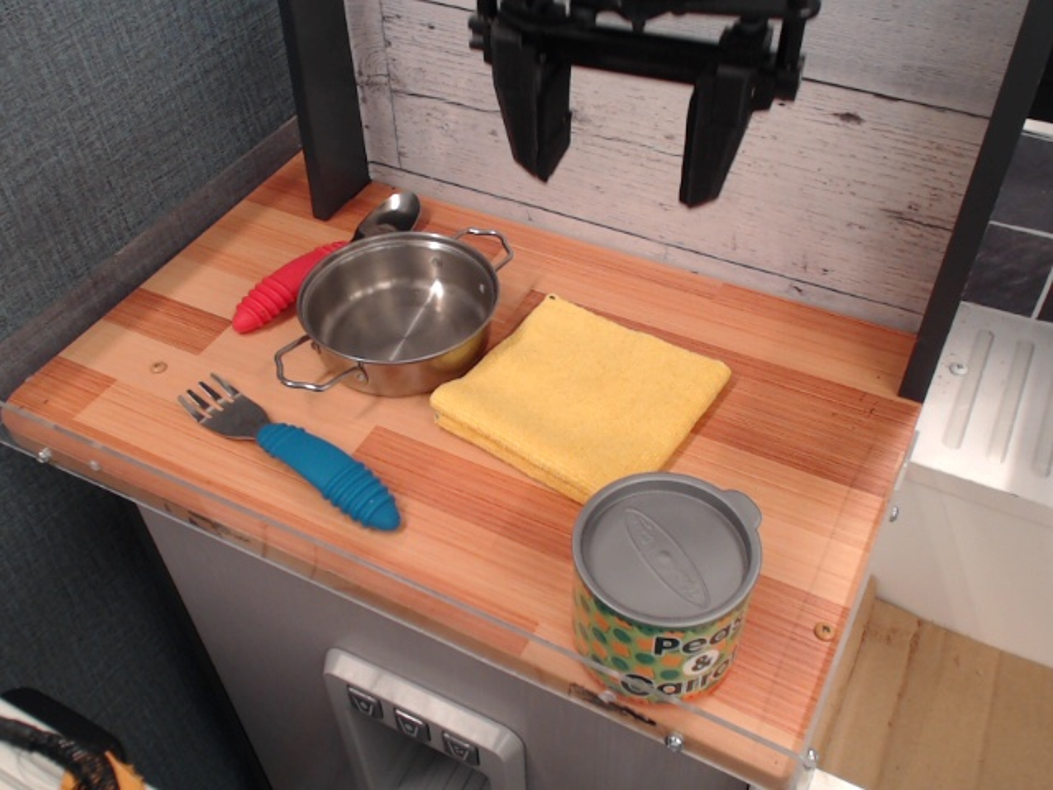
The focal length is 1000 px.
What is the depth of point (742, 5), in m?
0.27
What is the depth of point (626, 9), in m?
0.27
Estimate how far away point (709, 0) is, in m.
0.27
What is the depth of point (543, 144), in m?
0.32
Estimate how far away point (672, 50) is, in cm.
29.1
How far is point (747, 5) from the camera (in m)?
0.27
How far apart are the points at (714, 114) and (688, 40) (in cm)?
2.5
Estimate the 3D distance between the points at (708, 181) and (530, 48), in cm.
6.7
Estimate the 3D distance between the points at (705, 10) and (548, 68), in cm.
5.7
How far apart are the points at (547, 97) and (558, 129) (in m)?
0.02
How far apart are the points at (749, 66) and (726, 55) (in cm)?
0.8
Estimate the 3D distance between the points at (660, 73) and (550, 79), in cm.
3.7
